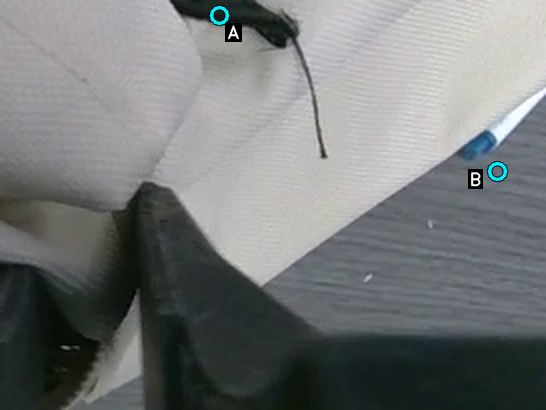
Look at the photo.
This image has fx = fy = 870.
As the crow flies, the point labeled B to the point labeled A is 135 mm.
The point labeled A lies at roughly 150 mm from the camera.
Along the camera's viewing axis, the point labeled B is 262 mm out.
